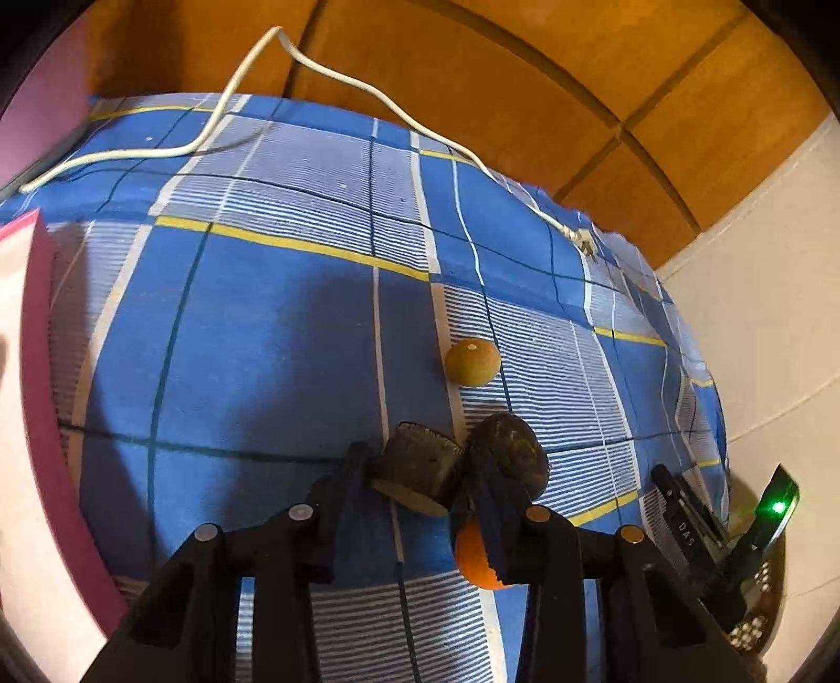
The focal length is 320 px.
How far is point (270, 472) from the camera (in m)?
0.105
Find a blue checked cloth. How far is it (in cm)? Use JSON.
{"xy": [263, 326], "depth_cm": 12.8}
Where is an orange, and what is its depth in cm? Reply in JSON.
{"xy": [475, 557], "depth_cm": 10.5}
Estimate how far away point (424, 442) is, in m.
0.108
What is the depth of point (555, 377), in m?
0.210
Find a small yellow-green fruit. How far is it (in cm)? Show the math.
Position in the image: (473, 363)
Edge pixels: (444, 362), (501, 362)
Size in pixels = 501 - 444 = 57 px
Physical size ≈ 2.9 cm
Depth = focal length · physical size / size in pixels = 320 · 2.9 / 57 = 16.3 cm
